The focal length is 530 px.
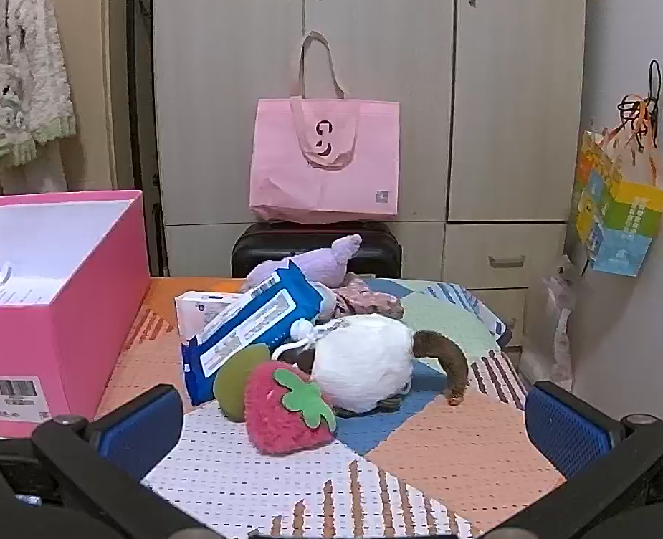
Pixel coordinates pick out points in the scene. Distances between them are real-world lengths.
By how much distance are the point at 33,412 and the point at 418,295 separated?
1.327ft

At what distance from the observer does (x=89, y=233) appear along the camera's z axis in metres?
0.564

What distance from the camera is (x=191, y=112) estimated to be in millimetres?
1178

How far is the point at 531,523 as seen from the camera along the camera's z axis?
5.9 centimetres

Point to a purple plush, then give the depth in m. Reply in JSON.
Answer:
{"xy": [327, 257], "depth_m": 0.496}

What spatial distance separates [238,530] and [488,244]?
1183 millimetres

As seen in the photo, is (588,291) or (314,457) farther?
(588,291)

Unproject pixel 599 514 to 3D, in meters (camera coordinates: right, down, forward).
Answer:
(0.036, 0.033, 0.060)

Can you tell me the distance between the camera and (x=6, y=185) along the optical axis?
3.898 ft

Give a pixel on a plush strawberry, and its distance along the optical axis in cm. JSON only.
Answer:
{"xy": [287, 411], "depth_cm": 33.5}

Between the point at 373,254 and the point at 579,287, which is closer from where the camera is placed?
the point at 373,254

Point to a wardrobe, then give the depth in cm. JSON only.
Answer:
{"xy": [373, 10], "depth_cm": 111.1}

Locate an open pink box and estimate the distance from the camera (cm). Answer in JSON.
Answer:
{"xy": [1, 325], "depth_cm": 29.9}

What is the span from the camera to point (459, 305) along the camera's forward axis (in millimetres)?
555

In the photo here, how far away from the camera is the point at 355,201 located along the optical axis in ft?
3.654

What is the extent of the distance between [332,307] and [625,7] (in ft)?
3.461

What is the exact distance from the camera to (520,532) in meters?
0.058

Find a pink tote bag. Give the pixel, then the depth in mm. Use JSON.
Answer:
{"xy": [327, 164], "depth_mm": 1118}

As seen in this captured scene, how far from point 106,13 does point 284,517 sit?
1.316 meters

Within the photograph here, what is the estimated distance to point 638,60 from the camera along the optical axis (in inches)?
36.91

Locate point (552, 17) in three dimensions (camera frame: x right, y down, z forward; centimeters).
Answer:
(53.4, -61.8, 112.2)

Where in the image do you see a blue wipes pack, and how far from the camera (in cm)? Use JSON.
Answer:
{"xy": [251, 322], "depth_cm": 41.5}

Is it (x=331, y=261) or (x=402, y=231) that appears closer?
(x=331, y=261)
